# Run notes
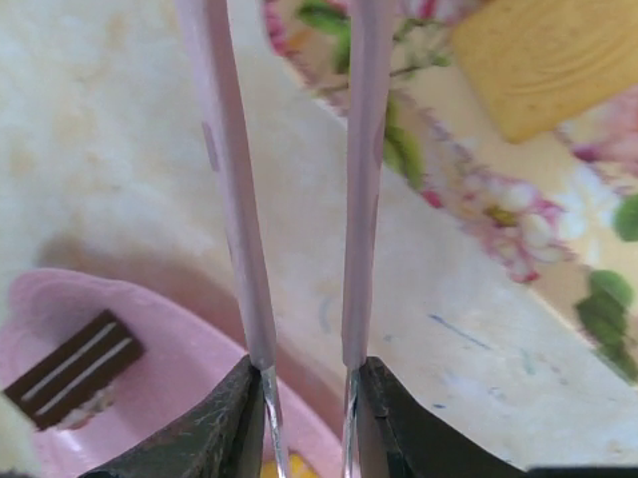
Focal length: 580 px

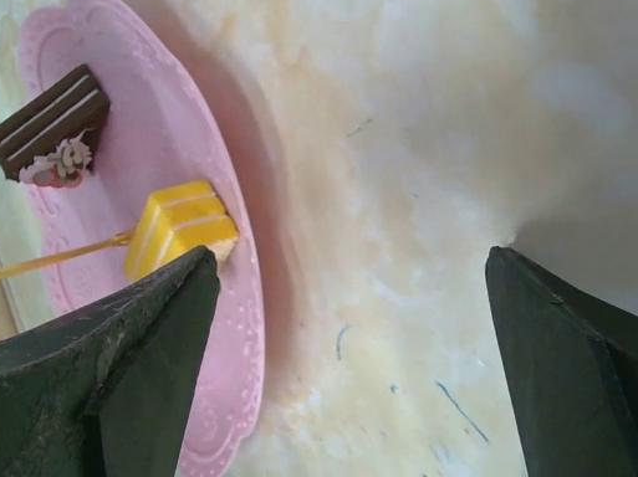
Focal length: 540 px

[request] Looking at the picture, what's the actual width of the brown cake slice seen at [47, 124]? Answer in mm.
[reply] Maybe 47 mm.
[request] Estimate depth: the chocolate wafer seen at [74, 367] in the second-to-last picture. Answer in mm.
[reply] The depth is 294 mm.
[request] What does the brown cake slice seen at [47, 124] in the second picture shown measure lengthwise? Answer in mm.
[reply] It's 69 mm long.
